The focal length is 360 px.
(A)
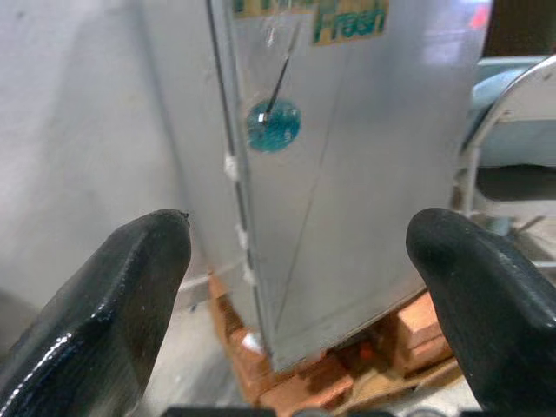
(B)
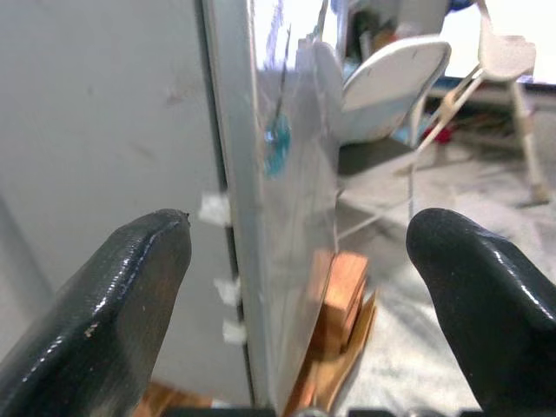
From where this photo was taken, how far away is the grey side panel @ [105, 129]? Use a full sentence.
From the lens, the grey side panel @ [105, 129] is about 37.6 cm away.
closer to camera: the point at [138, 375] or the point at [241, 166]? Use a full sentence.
The nearer to the camera, of the point at [138, 375] and the point at [241, 166], is the point at [138, 375].
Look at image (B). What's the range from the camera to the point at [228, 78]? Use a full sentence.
As far as I can tell, the point at [228, 78] is 30.0 cm from the camera.
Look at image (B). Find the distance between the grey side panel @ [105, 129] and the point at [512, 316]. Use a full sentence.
In the real scene, the grey side panel @ [105, 129] and the point at [512, 316] are separated by 40.2 cm, point to point.
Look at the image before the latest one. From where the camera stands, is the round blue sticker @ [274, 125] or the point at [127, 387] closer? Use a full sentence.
In the depth comparison of the round blue sticker @ [274, 125] and the point at [127, 387], the closer one is the point at [127, 387].
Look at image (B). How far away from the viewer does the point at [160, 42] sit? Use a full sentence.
Along the camera's viewing axis, the point at [160, 42] is 29.5 cm out.
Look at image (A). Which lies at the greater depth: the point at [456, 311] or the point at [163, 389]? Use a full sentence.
Of the point at [456, 311] and the point at [163, 389], the more distant from the viewpoint is the point at [163, 389].
